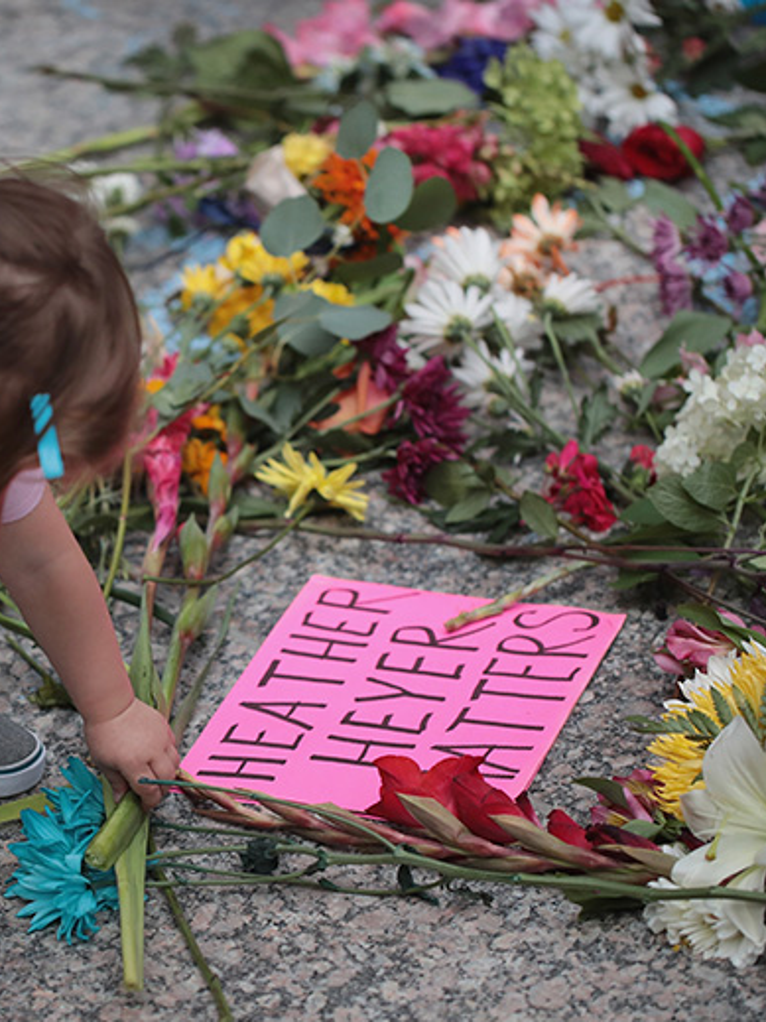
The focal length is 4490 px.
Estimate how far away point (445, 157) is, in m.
4.295
